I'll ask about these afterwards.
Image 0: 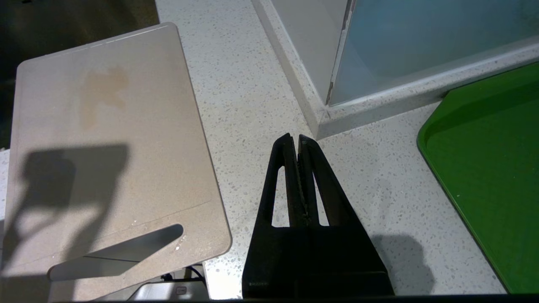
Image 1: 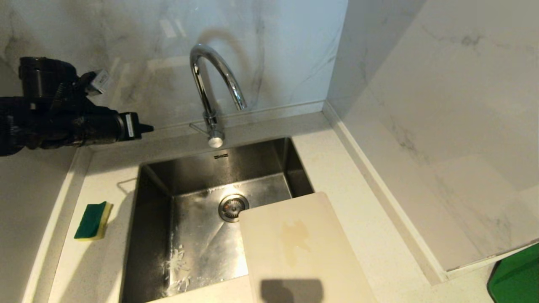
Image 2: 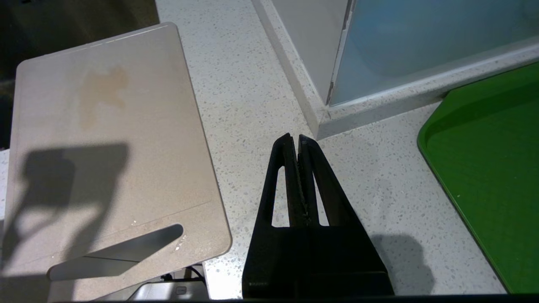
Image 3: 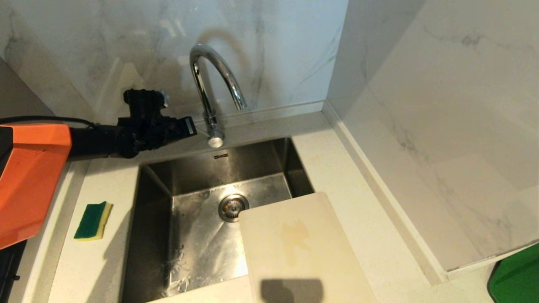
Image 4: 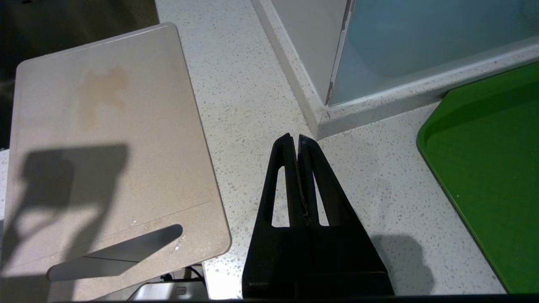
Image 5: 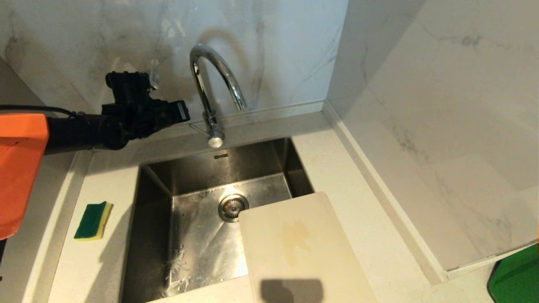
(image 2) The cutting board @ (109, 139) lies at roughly 35.4 centimetres from the camera.
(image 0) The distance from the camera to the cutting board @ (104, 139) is 35.4 centimetres.
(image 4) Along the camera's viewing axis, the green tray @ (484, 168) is 31.5 centimetres out.
